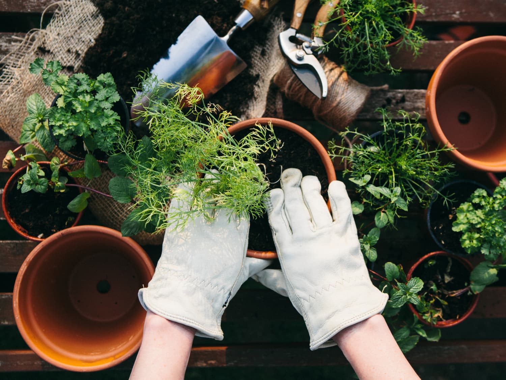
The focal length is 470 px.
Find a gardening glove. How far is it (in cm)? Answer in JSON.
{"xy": [319, 257], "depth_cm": 62.4}
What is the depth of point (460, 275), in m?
0.724
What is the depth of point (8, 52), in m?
0.716
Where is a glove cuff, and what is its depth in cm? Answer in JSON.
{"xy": [186, 309], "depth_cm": 59.2}
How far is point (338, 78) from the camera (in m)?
0.697
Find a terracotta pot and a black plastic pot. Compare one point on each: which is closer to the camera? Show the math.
Terracotta pot: pixel (82, 298), depth ≈ 74.7 cm
Black plastic pot: pixel (116, 108), depth ≈ 66.5 cm
Depths: 66.5 < 74.7
Closer to the camera: black plastic pot
